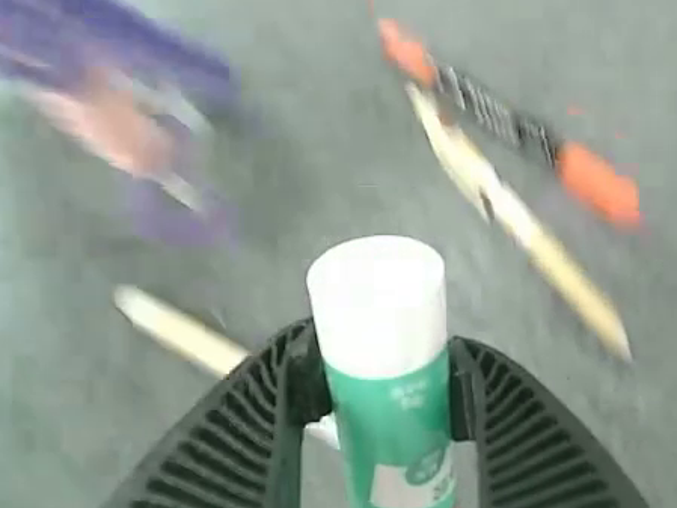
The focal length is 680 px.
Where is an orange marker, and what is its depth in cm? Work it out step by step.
Pixel: (584, 174)
Opposite edges: (378, 30), (639, 212)
Apparent size = √((639 − 378)² + (212 − 30)²) = 318 px
Real size ≈ 15.3 cm
Distance from the camera = focal length × real size / apparent size = 680 × 15.3 / 318 = 32.7 cm
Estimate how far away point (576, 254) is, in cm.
31.8
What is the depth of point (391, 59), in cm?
32.6
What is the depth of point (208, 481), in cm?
8.8
